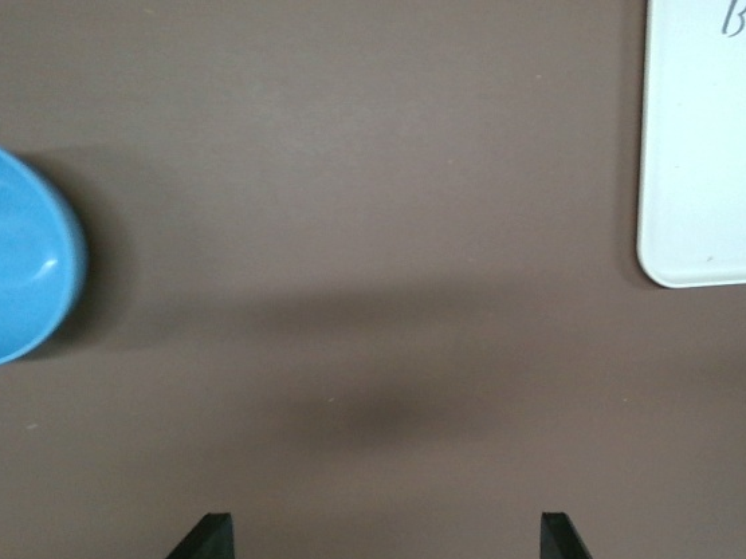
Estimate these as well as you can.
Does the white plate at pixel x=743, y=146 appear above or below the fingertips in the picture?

above

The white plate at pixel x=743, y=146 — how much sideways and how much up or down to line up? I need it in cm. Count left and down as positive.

(-25.2, -17.8)

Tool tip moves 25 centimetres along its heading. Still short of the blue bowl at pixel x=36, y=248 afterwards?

no

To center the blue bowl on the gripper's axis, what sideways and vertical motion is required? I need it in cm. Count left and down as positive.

(23.3, -9.8)

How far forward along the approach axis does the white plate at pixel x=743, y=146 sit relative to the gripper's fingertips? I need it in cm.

24.0

